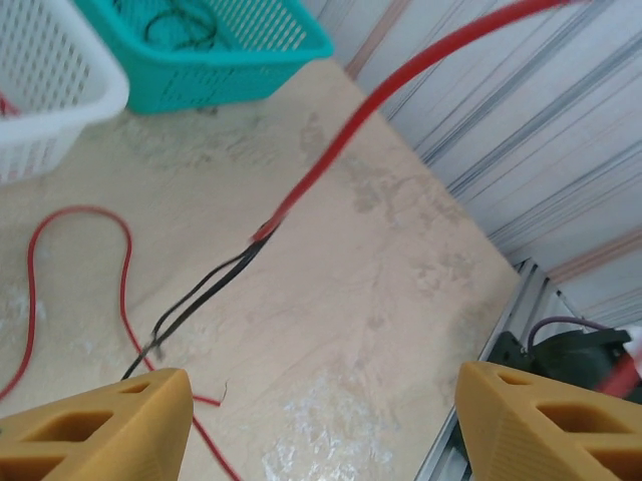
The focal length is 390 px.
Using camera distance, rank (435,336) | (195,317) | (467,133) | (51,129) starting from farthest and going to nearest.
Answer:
(467,133) > (435,336) > (195,317) > (51,129)

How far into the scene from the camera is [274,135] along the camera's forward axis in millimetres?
497

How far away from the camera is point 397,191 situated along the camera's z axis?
1.887 feet

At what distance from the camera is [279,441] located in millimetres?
309

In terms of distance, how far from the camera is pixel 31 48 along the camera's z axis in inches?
11.92

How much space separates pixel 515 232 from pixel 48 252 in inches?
26.62

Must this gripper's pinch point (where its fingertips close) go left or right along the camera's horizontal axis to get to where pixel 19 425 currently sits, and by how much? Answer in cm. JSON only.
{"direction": "left", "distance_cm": 5.2}

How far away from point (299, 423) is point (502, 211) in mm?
532

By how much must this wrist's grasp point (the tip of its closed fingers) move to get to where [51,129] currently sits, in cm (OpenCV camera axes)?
(-15.9, -9.9, 13.6)

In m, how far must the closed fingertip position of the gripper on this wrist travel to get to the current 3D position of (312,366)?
0.28

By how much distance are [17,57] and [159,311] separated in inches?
9.26

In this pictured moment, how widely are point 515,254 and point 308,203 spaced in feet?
1.44

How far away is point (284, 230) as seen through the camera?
0.42m

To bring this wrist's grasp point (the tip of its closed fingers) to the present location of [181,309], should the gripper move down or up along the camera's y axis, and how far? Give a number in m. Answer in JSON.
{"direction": "down", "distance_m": 0.025}

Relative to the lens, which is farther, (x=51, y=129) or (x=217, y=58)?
(x=217, y=58)

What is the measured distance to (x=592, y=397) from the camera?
7.1 centimetres

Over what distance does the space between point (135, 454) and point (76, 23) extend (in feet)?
1.05

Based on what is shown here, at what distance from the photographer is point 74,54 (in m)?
0.28

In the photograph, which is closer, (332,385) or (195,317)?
(195,317)

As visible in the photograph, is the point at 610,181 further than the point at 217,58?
Yes

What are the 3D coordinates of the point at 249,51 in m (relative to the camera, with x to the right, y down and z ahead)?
(-0.065, -0.179, 0.373)

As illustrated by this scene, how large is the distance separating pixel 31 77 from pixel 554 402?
39.8 cm

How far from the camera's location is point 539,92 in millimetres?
582

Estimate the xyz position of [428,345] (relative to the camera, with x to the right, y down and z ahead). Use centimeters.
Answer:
(12.9, 12.3, 44.8)

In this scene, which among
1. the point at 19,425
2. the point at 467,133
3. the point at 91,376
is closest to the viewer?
the point at 19,425

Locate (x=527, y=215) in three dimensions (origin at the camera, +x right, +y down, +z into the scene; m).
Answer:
(0.357, -0.038, 0.661)

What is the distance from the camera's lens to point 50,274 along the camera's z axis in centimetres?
28.5
